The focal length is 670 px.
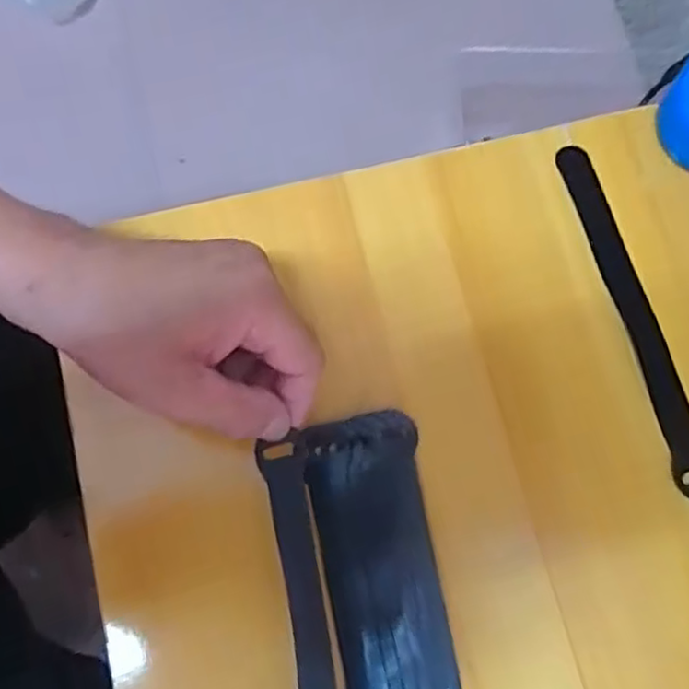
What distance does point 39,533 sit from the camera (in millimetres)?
701

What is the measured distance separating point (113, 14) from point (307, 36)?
0.31 metres

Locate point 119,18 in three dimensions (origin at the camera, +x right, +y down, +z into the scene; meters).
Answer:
(-0.341, -0.491, 1.020)

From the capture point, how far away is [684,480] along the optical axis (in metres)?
0.34

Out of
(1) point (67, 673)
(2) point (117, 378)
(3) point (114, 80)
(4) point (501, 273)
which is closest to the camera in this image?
(2) point (117, 378)

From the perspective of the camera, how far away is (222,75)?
3.713 feet

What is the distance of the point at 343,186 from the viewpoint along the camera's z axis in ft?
1.20

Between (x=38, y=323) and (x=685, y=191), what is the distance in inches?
13.62

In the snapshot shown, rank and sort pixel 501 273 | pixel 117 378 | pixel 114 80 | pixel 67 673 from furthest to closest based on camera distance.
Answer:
pixel 114 80, pixel 67 673, pixel 501 273, pixel 117 378

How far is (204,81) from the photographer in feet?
3.68

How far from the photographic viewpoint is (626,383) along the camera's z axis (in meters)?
0.35

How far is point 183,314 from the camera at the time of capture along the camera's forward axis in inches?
10.50

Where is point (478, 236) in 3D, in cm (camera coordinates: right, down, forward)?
(7.0, -5.7, 35.4)

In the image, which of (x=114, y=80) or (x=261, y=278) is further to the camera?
(x=114, y=80)

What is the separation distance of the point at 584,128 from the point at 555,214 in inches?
2.43

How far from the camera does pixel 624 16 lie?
3.349 ft

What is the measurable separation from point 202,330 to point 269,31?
3.283 ft

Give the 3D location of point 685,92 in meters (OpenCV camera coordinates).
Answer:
(0.186, -0.137, 0.369)

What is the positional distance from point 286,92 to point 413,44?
0.23 metres

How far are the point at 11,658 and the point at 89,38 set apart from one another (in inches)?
35.56

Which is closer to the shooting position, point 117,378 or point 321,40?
point 117,378

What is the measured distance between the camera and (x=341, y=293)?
1.168 feet

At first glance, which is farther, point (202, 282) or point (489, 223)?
point (489, 223)
